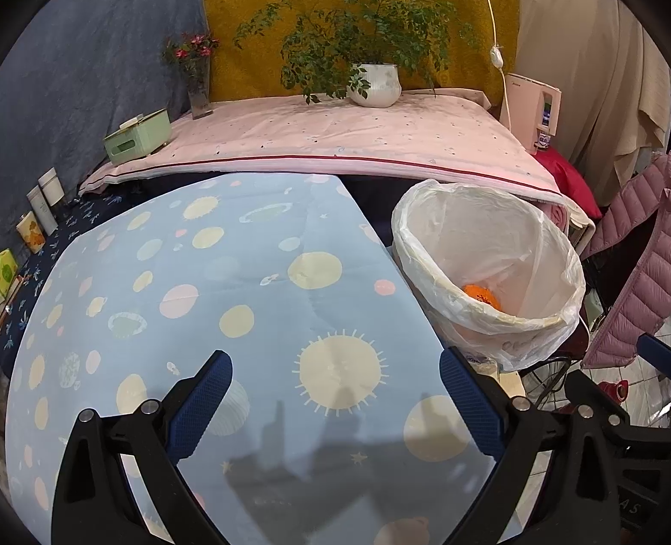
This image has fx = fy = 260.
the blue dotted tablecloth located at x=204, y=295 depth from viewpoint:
9.8 in
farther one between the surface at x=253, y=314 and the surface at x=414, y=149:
the surface at x=414, y=149
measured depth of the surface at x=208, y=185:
16.7 in
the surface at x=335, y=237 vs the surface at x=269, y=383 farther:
the surface at x=335, y=237
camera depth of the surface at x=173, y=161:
18.6 in
